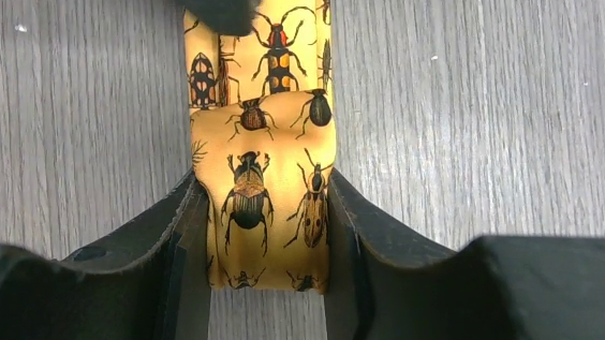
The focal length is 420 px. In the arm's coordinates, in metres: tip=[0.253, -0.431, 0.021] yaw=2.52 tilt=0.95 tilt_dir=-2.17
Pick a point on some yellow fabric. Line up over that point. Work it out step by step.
Yellow fabric: at (262, 143)
Spot straight below the gripper: (267, 175)
Error right in the image ≈ 0.000 m
Error up in the image ≈ 0.011 m
Image right, in the arm's axes = (cos(yaw), sin(yaw)) = (cos(2.52), sin(2.52)) = (-0.813, 0.582)
Image up, in the arm's axes = (-sin(yaw), cos(yaw)) = (-0.582, -0.813)
Move = error right × image right + error up × image up = 0.000 × (-0.813, 0.582) + 0.011 × (-0.582, -0.813) = (-0.006, -0.009) m
Goal = tip + move = (0.253, -0.431) + (-0.006, -0.009) = (0.247, -0.440) m
Distance to move = √((-0.006)² + (-0.009)²) = 0.011 m
Lined up before moving (within 0.02 m)? 0.011 < 0.02, so yes
